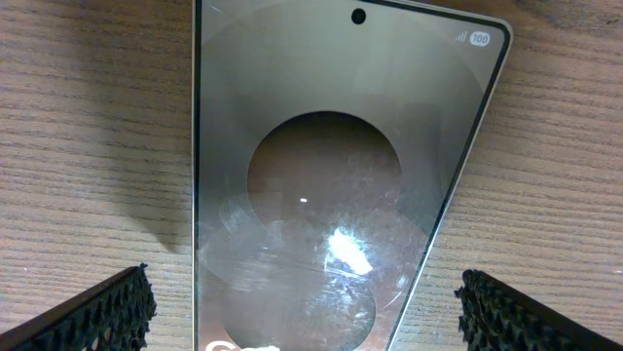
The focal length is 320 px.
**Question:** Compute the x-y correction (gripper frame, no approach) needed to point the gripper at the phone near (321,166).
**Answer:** Move the gripper 0.3 centimetres right and 3.1 centimetres up.

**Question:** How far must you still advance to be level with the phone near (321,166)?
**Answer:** Something like 2.0 centimetres.

